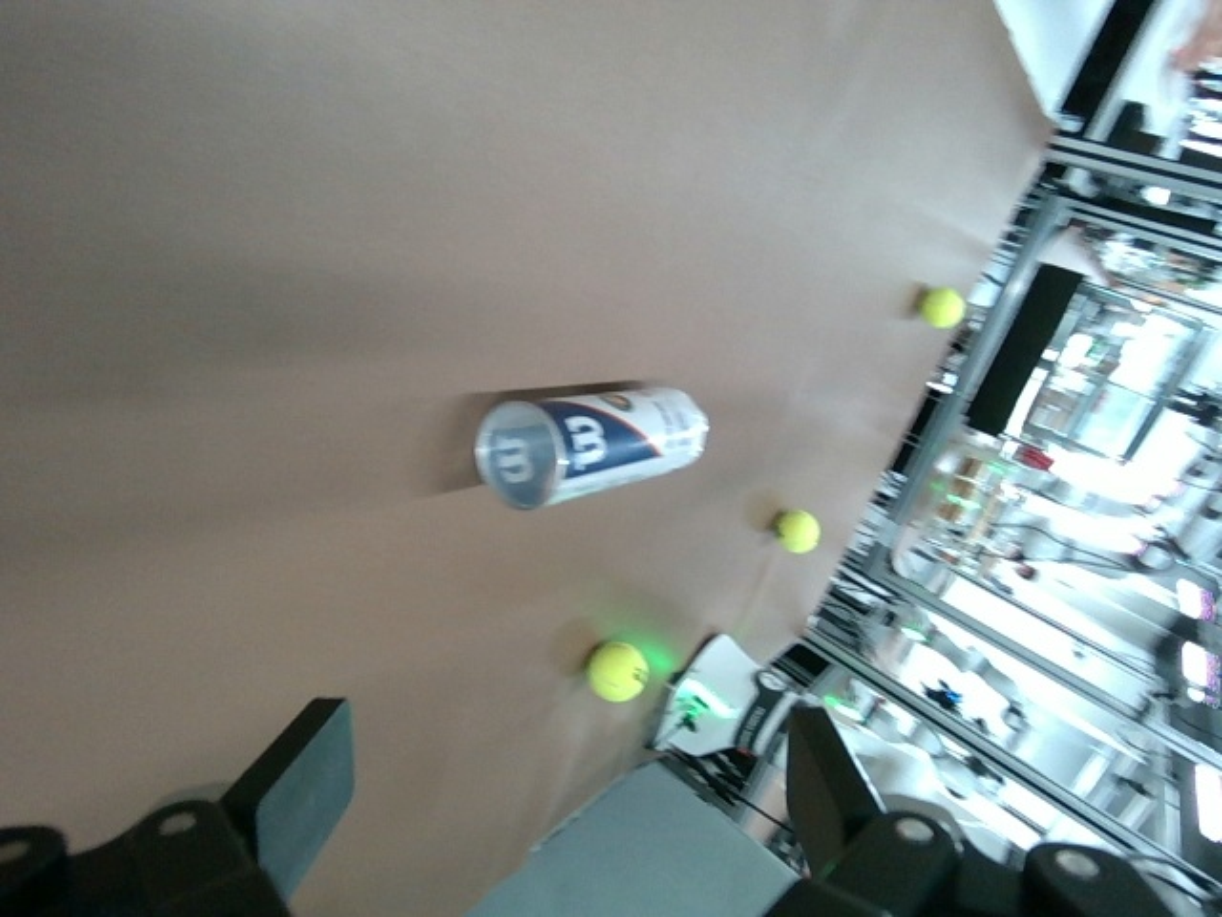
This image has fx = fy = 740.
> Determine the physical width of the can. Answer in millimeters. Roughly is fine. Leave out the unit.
70
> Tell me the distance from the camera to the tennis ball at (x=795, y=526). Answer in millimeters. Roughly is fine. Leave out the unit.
1175
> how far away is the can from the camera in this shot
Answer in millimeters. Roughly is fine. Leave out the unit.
493
